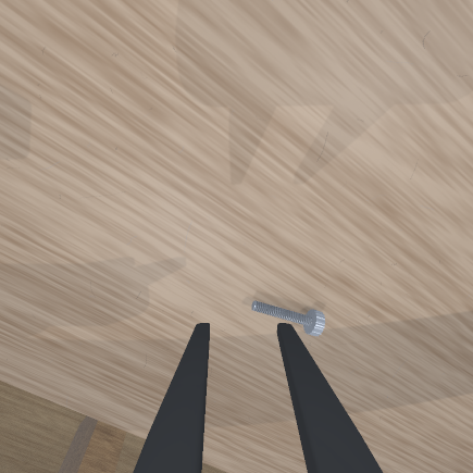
The sideways correction needed to align the end effector with the surface at (146, 173) is 72 millimeters left.
Projected onto the approach axis, the distance from the fingertips to the bolt located at (309, 321) comes to 97 millimeters.
To reach the bolt located at (309, 321), the hand has to go right.
The forward offset of the surface at (146, 173) from the gripper's fingertips along the approach axis is 111 millimeters.
